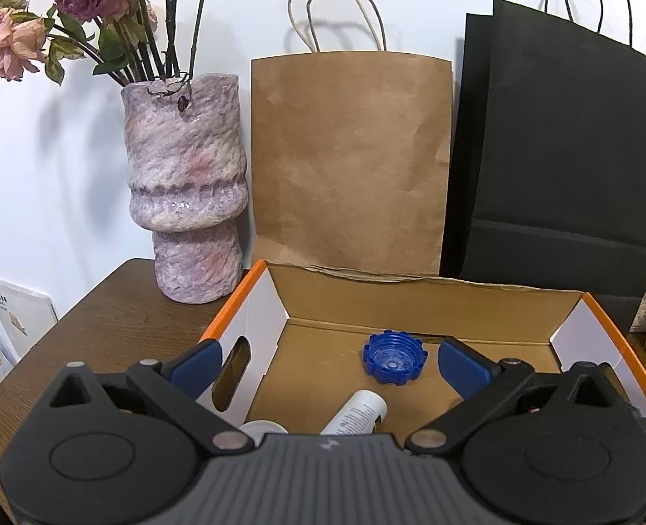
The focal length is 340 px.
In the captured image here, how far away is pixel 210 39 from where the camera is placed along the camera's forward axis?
1.071 feet

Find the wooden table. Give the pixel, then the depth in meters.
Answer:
[106, 318], 0.328 meters

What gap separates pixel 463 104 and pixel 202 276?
323 mm

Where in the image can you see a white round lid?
(260,429)

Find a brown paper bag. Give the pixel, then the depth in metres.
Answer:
(351, 163), 0.311 metres

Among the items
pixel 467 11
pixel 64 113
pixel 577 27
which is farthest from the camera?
pixel 64 113

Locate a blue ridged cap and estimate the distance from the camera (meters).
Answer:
(394, 359), 0.270 meters

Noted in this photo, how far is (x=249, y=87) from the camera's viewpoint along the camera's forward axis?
0.343 meters

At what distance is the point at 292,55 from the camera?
0.292 m

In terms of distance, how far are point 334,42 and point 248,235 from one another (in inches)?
9.69

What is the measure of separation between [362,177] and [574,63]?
23.3 centimetres

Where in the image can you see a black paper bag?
[565, 172]

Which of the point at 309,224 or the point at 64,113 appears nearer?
the point at 309,224

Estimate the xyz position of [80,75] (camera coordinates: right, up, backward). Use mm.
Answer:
(-376, 285, -362)

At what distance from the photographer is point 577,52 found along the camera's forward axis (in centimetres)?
18.8

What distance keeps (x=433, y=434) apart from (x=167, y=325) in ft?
1.077

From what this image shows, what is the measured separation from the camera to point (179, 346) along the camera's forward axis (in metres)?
0.302

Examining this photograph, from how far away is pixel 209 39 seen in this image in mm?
326

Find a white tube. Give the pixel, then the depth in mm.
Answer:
(356, 413), 211 mm

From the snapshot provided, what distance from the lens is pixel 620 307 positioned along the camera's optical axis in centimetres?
27.4

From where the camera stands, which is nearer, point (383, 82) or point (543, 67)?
point (543, 67)

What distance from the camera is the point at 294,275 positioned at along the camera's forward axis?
12.36 inches

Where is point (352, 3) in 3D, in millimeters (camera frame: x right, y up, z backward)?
(30, 282, -290)
